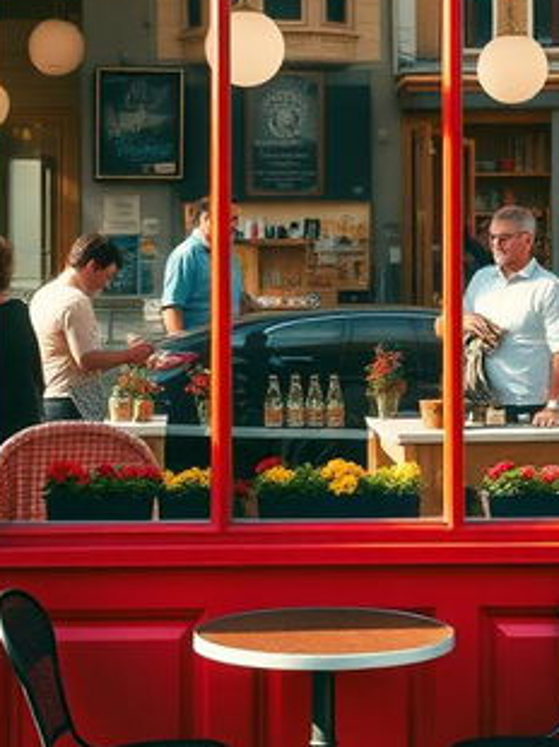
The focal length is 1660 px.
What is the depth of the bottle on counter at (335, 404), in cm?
522.7
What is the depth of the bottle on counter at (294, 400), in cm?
521.5
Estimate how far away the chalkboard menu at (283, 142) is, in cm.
527.0
